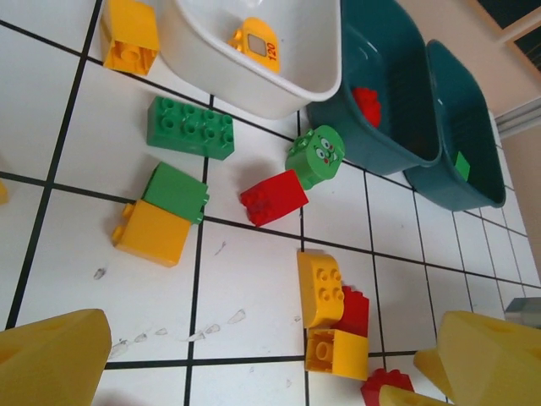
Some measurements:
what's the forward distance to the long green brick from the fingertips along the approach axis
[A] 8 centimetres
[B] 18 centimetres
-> [B] 18 centimetres
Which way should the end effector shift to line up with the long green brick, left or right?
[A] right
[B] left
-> [B] left
